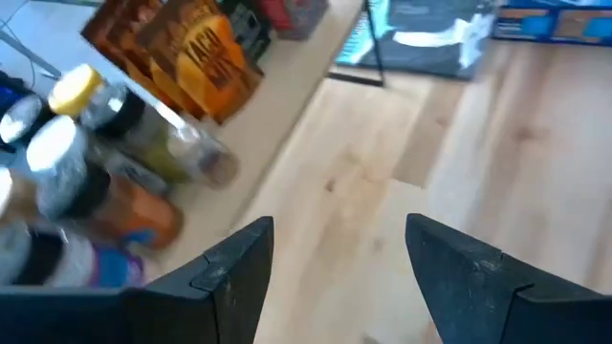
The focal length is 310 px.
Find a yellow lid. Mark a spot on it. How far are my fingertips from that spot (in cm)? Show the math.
Where the fingertips would meet: pixel (336, 228), depth ≈ 11.0 cm
Yellow lid: pixel (71, 95), depth ≈ 25.4 cm
Ahead = object depth − fingertip depth = 25.4 − 11.0 = 14.4 cm
Right of the fingertips ≈ -20.7 cm
Down from the fingertips ≈ -8.5 cm
Straight-line distance = √(ahead² + right² + down²) = √(14.4² + (-20.7)² + (-8.5)²) = 26.6 cm
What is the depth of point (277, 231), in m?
0.42
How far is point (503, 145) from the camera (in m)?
0.37
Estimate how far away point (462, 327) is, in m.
0.07
